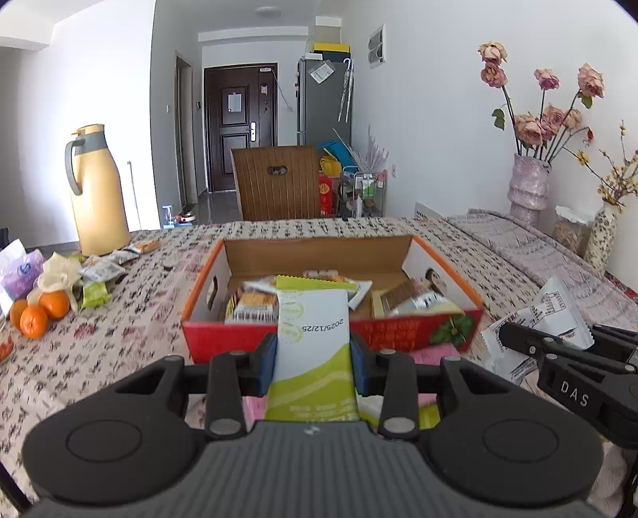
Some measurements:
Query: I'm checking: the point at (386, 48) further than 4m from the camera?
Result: No.
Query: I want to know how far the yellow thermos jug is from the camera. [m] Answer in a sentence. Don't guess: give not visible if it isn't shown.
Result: The estimated depth of the yellow thermos jug from the camera is 0.53m.
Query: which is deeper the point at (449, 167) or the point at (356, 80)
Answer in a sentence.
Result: For the point at (449, 167) versus the point at (356, 80), the deeper object is the point at (356, 80).
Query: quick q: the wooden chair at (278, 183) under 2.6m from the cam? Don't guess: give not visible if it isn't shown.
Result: Yes.
